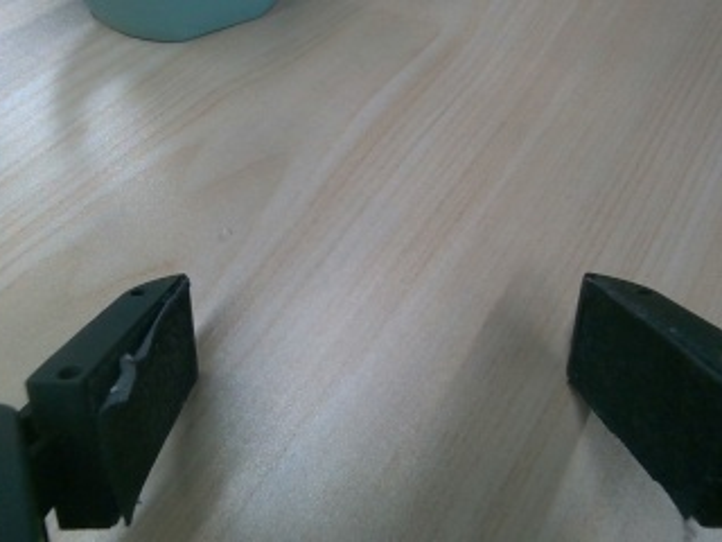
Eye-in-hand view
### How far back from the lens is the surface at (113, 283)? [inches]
Maybe 4.3 inches.

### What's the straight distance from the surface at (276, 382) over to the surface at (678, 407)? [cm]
6.9 centimetres or so.

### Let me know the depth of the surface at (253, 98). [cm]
14.1 centimetres.

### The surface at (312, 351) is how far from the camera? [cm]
Depth: 10.5 centimetres.

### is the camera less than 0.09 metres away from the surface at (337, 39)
No.

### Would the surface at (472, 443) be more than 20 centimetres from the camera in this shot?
No.

